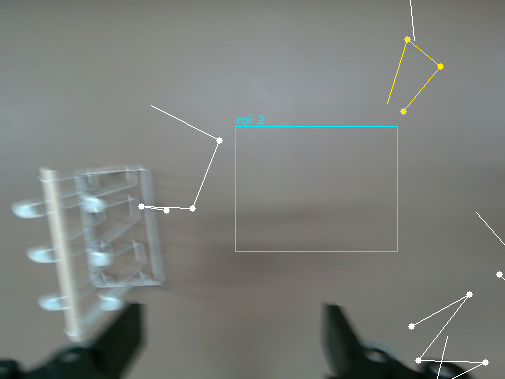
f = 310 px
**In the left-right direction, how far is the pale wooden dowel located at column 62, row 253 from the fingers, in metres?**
left: 0.257 metres

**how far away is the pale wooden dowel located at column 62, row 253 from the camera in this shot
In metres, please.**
0.422 metres

